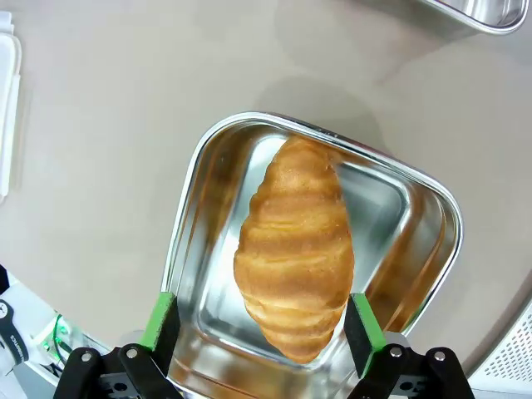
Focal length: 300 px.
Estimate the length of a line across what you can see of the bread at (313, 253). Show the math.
Physical size ≈ 6.4 cm
Endpoints: (240, 233), (354, 264)
Apparent size = √((354 - 240)² + (264 - 233)²) = 118 px
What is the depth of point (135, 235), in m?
0.213
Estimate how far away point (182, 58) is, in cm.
16.4
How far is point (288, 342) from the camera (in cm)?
16.9
